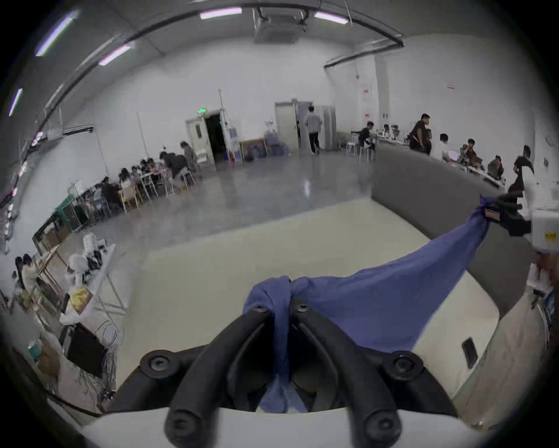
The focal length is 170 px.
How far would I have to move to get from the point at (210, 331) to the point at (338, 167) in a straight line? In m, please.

4.35 m

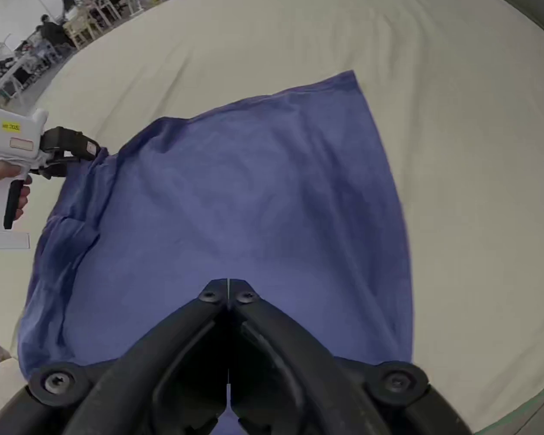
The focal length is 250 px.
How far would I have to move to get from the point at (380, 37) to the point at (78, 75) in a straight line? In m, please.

1.05 m

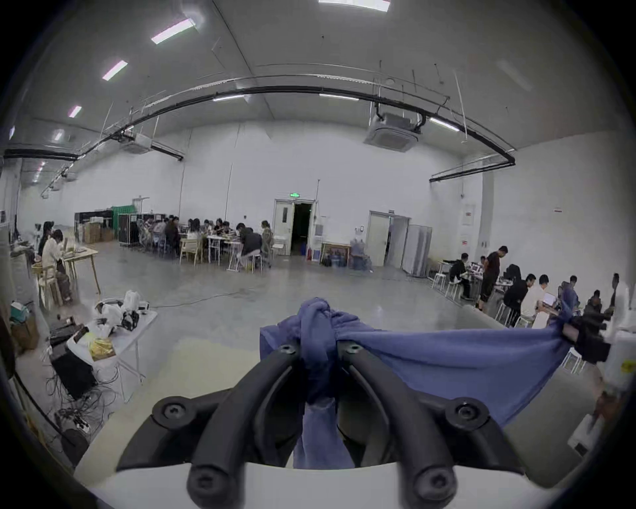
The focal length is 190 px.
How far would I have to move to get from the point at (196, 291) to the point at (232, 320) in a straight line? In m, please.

1.21 m

